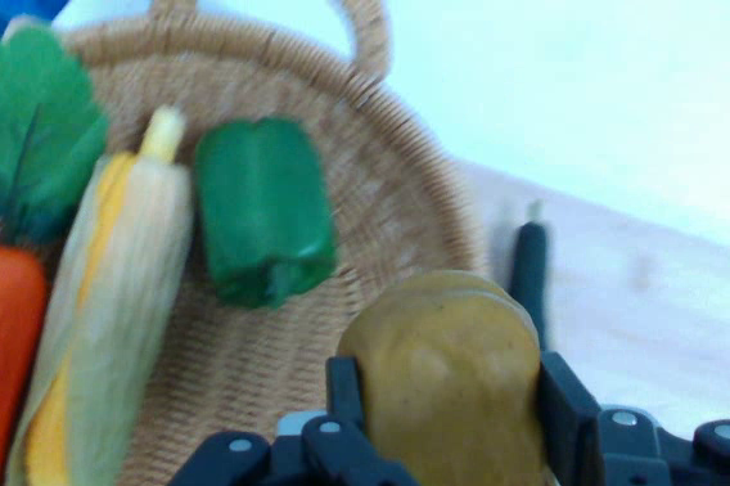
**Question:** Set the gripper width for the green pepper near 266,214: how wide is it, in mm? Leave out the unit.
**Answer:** 61

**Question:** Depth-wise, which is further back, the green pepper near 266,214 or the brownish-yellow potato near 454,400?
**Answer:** green pepper

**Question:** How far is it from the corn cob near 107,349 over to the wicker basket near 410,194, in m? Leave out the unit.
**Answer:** 0.163

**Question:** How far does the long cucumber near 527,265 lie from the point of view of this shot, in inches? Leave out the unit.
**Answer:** 16.2

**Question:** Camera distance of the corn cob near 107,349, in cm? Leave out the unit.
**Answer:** 34.6

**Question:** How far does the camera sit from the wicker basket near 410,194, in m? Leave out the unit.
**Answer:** 0.386

